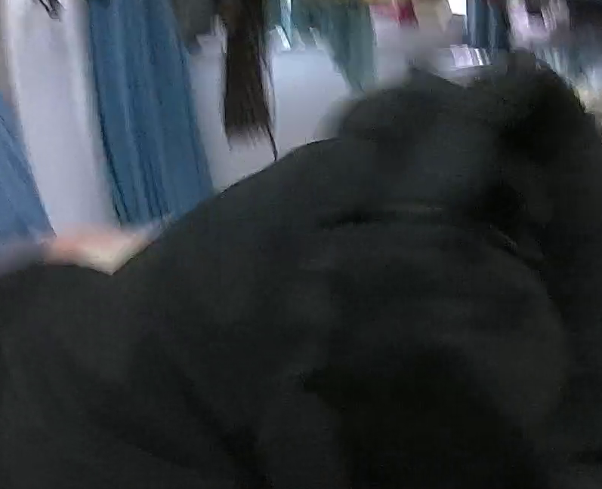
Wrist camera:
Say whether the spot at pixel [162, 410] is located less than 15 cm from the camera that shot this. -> Yep
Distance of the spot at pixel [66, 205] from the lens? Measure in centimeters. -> 141.0 cm
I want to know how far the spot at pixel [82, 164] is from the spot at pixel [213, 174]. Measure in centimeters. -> 65.3 cm
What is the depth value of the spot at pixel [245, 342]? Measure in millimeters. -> 91 mm
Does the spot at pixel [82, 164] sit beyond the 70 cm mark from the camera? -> Yep
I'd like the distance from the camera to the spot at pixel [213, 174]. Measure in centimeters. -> 210.7 cm
